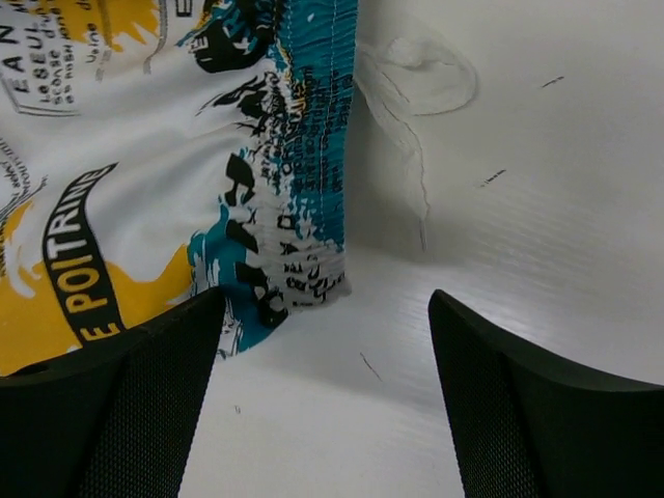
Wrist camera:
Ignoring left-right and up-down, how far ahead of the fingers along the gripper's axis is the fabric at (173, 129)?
3.4 centimetres

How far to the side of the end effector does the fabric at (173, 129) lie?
left: 5.0 centimetres

